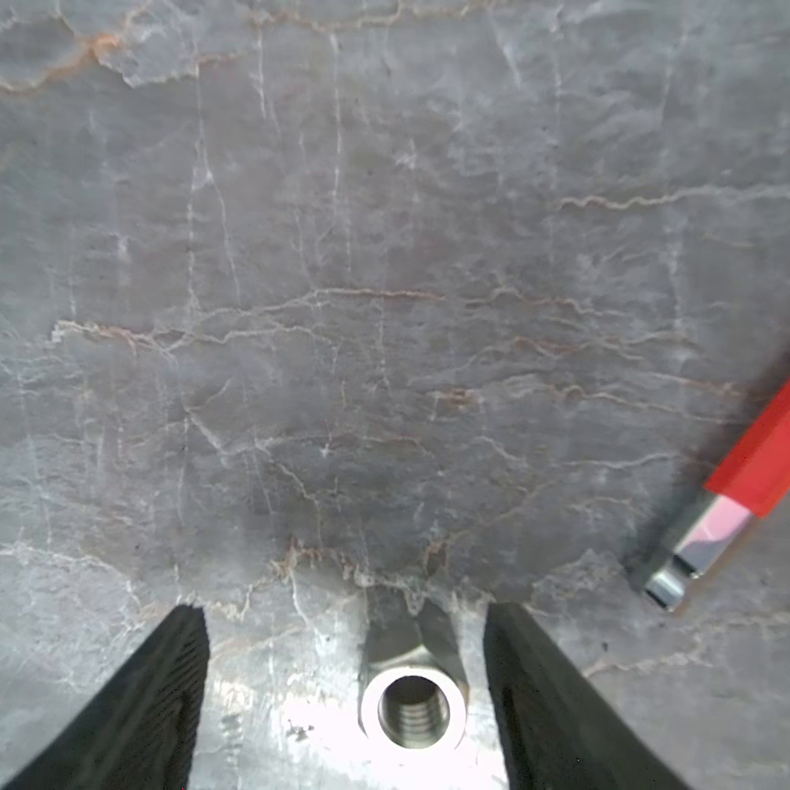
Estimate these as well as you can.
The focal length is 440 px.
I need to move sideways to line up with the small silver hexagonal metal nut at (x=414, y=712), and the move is 2 centimeters right.
